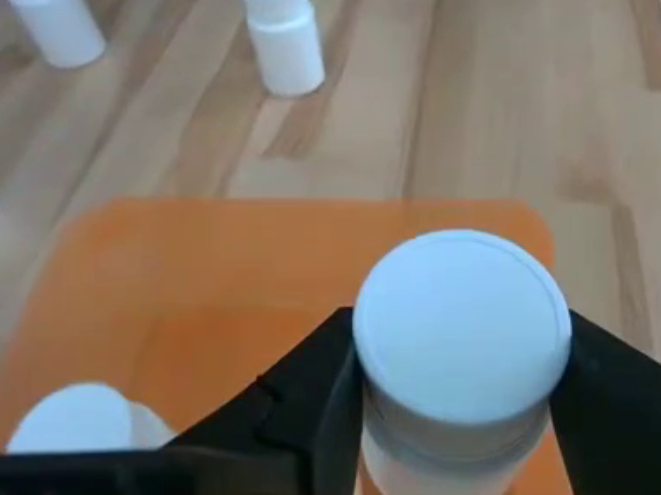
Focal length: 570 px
Prompt: does the point at (574,462) sit further than 60 mm away from the lens
(Y/N)
Response: Y.

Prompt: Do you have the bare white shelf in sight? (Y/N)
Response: N.

Prompt: What's the range from the camera to the point at (600,485)? Use millimeters.
Response: Somewhere near 73 mm.

Prompt: What's the camera depth reading for the cap at (459,438)? Use millimeters.
Response: The cap at (459,438) sits about 84 mm away.

